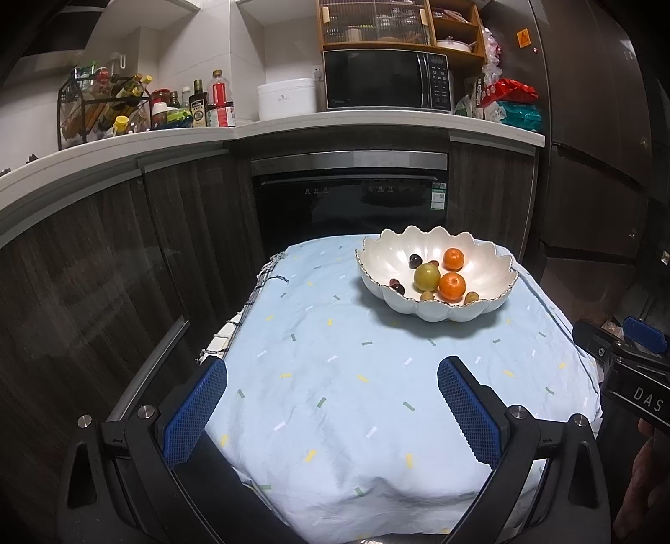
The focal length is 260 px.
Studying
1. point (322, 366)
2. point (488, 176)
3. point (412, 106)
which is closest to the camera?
point (322, 366)

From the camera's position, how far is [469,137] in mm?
566

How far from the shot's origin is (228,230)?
2.232ft

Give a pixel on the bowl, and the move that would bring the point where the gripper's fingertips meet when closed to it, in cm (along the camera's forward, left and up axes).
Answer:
(435, 312), offset (17.9, -13.2, 0.1)

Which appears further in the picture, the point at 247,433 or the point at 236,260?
the point at 236,260

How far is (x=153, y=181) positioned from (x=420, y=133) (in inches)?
25.70

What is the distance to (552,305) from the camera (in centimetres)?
34.9

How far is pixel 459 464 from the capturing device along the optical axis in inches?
7.04

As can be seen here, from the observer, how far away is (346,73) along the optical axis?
2.128 ft

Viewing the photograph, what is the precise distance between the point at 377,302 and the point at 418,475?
0.279 meters

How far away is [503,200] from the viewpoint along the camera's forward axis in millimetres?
644

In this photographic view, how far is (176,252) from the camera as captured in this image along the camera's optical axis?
46.2 centimetres

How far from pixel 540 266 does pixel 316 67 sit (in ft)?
4.086

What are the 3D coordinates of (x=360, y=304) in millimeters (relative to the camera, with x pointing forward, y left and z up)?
(418, -46, -29)

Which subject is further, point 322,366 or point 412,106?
point 412,106

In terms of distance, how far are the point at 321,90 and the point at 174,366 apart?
113.3cm

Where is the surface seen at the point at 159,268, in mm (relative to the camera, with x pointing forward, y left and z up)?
(416, 329, 34)

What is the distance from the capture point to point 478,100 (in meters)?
0.645
